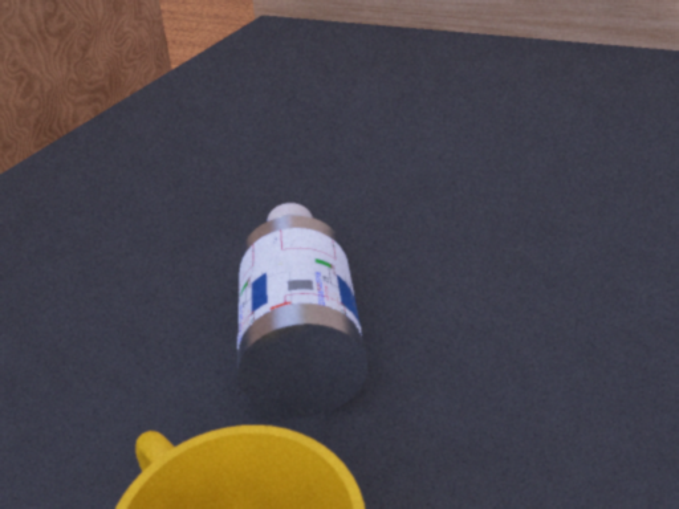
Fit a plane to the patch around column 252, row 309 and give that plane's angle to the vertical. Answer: 45°
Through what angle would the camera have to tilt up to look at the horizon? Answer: 35°
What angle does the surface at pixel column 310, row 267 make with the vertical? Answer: 73°
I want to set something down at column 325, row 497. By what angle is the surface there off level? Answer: 85°
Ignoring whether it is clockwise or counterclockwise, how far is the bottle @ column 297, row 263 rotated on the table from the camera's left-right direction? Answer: 84°
